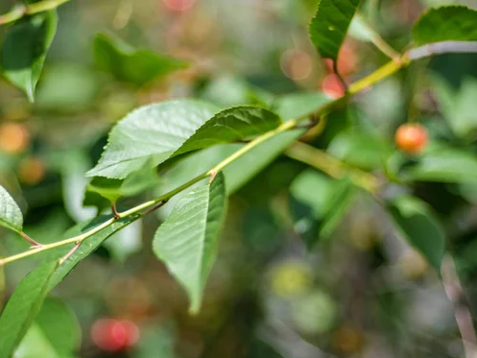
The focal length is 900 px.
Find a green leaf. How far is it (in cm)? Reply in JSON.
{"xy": [235, 168], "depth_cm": 31.6}
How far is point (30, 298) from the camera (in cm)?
23.7
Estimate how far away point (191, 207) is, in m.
0.240
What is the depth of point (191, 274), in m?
0.219
